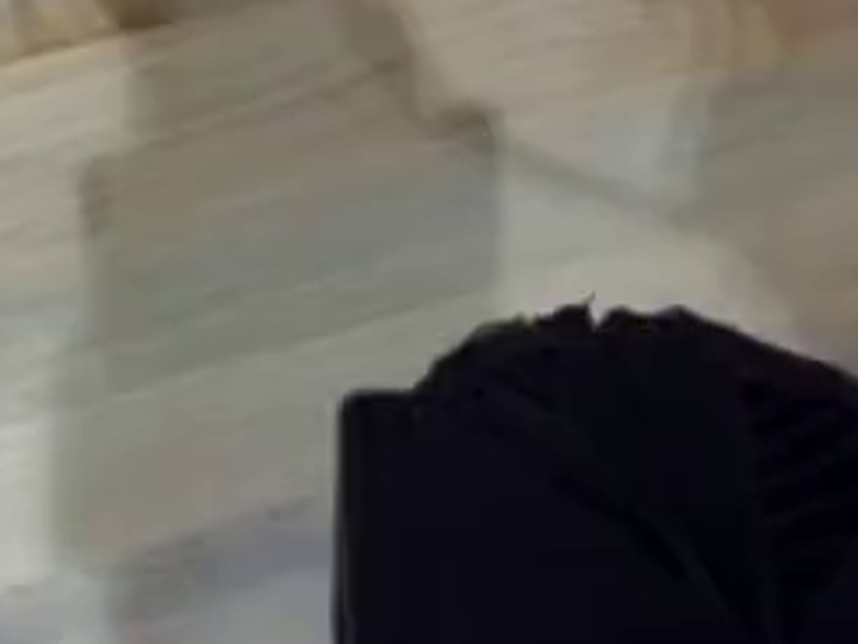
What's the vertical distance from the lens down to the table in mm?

327 millimeters

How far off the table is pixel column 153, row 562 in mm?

0 millimeters

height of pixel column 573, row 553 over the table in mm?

231 millimeters

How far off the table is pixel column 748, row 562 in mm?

233 millimeters

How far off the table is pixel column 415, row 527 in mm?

225 millimeters

